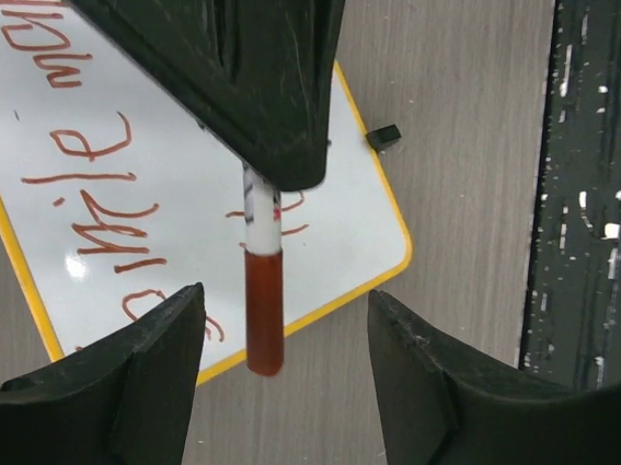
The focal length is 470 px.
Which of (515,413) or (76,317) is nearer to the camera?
(515,413)

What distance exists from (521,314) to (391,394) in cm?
33.8

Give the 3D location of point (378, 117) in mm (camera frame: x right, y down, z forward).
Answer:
(60, -102, 423)

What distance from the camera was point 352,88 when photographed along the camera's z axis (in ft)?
1.399

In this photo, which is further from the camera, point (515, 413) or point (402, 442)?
point (402, 442)

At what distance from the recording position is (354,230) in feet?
1.208

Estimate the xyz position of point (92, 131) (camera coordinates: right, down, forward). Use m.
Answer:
(-0.127, -0.059, 0.270)

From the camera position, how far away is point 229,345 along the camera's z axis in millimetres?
285

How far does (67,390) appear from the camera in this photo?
6.6cm

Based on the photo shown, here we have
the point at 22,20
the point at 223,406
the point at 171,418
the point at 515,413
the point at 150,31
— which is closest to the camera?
the point at 515,413

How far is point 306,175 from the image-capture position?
0.380 ft

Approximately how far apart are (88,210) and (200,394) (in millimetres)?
272

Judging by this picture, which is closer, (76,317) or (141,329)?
(141,329)

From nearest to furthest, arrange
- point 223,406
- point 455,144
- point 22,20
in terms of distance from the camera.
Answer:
point 22,20 < point 455,144 < point 223,406

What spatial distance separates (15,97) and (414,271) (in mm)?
325

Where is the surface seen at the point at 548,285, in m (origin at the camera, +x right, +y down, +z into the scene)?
(0.200, 0.044, 0.404)

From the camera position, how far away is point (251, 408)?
45.7 cm

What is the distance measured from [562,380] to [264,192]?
0.387 m

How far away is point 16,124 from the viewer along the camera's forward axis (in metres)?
0.248

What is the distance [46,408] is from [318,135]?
81 millimetres

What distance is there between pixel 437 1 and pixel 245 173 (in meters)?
0.364

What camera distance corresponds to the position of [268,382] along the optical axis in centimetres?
45.3

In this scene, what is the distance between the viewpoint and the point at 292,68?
103 millimetres
